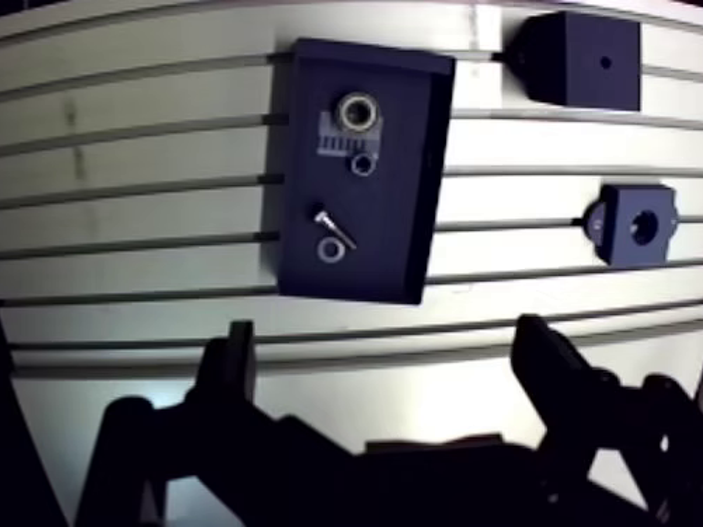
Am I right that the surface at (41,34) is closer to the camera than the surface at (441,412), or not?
Yes

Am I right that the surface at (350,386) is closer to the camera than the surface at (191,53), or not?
No

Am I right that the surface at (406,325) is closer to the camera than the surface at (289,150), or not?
No

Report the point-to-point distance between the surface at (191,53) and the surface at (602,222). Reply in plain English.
Close to 39.9 centimeters.

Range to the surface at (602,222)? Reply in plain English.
Roughly 47.8 centimeters.

